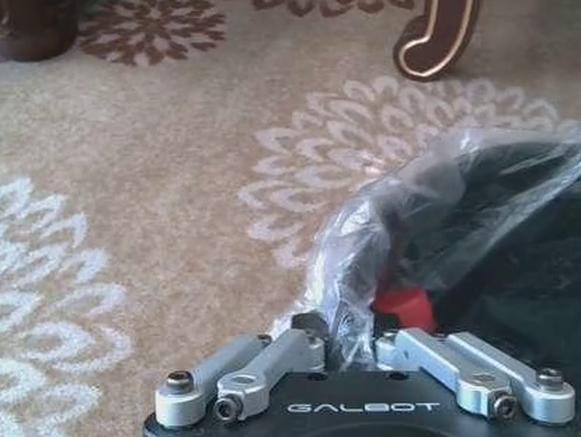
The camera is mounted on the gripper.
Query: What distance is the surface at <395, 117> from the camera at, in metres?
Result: 0.682
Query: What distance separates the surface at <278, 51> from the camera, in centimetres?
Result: 77.6
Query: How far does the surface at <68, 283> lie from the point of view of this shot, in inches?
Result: 19.9
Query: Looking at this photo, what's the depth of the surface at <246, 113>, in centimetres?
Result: 68.0
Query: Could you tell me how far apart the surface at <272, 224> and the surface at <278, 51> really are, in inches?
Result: 12.8
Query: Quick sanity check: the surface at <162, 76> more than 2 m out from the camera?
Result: no
